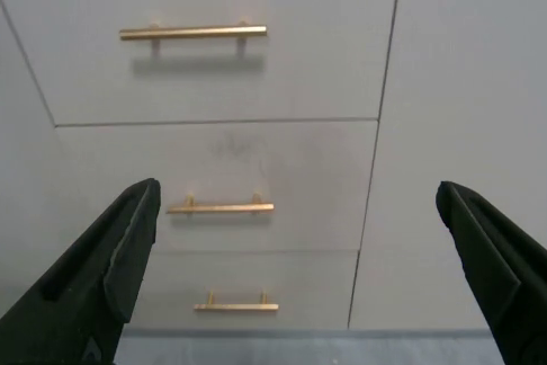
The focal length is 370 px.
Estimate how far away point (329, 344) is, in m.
0.783
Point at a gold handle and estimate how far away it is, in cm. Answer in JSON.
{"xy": [265, 306], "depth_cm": 70.5}
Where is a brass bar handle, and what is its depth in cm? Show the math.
Location: (244, 30)
Opposite edges: (119, 33), (266, 30)
Size in pixels = sqrt((266 - 119)^2 + (33 - 30)^2) = 147 px
Real size ≈ 15.7 cm
Distance = focal length * real size / size in pixels = 370 * 15.7 / 147 = 39.5 cm
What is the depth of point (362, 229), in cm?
61.0
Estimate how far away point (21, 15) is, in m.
0.385
